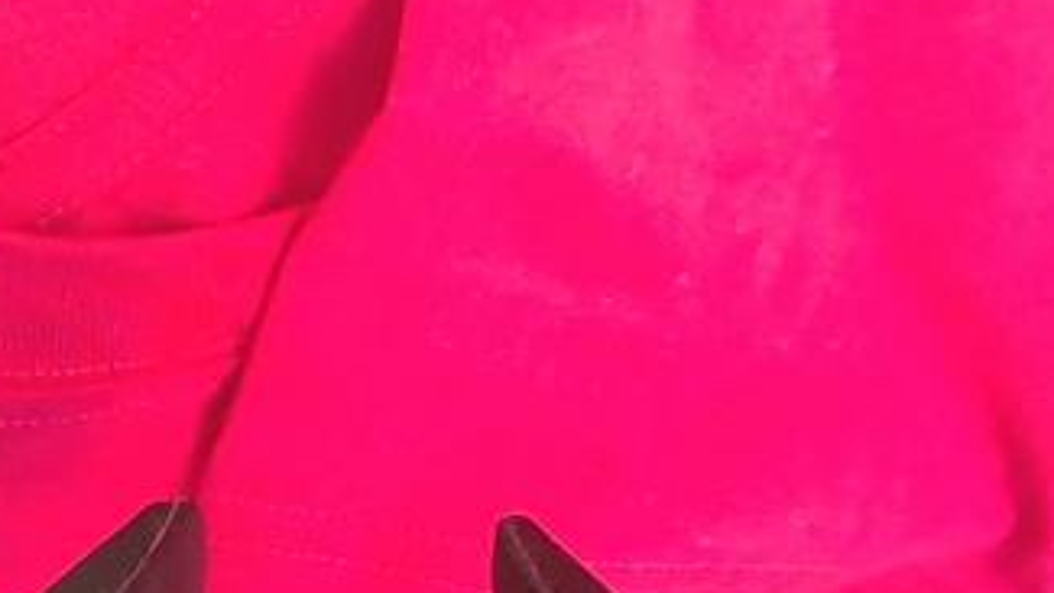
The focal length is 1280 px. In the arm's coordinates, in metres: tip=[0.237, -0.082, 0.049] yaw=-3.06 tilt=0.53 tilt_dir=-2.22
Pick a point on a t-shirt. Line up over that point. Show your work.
T-shirt: at (844, 183)
Spot straight below the gripper: (263, 430)
Offset right in the picture ≈ 0.091 m
Offset up in the picture ≈ 0.024 m
Picture right, in the arm's axes = (cos(yaw), sin(yaw)) = (cos(-3.06), sin(-3.06)) = (-0.997, -0.082)
Picture up, in the arm's axes = (-sin(yaw), cos(yaw)) = (0.082, -0.997)
Move = offset right * picture right + offset up * picture up = 0.091 * (-0.997, -0.082) + 0.024 * (0.082, -0.997) = (-0.089, -0.031) m
New position = tip + move = (0.237, -0.082) + (-0.089, -0.031) = (0.148, -0.113) m
Length of the move = sqrt((-0.089)^2 + (-0.031)^2) = 0.094 m
Already lined up (within 0.02 m)? 0.094 >= 0.02, so no
